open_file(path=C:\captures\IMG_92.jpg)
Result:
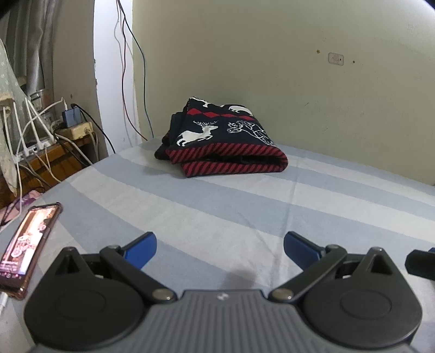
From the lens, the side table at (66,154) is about four hundred fifty-nine millimetres away.
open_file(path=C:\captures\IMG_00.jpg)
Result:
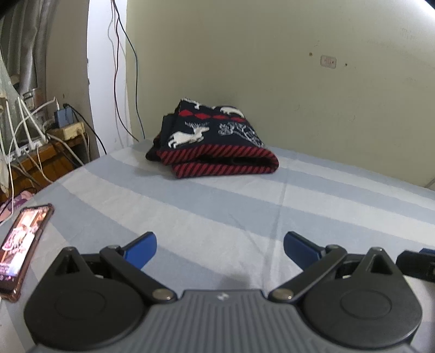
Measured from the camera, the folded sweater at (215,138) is three hundred three millimetres away.
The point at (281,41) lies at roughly three hundred fifty-eight millimetres from the camera.
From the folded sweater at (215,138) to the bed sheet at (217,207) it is one hundred ten millimetres.
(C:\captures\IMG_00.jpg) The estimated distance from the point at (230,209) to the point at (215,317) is one hundred ninety-eight millimetres.
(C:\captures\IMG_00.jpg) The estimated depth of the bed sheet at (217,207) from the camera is two hundred fifty millimetres.
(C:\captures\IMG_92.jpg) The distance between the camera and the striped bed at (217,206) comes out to two hundred forty-eight millimetres.
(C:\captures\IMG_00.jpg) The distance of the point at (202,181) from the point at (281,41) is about three hundred sixty millimetres.
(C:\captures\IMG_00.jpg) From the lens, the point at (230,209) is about two hundred forty-six millimetres away.
